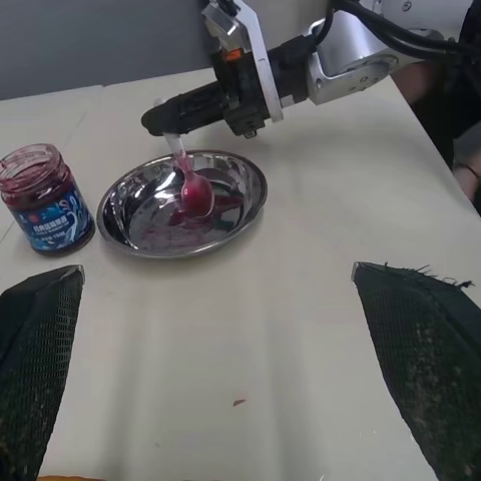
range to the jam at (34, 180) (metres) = 0.29
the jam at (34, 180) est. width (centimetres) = 5
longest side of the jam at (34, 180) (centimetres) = 9
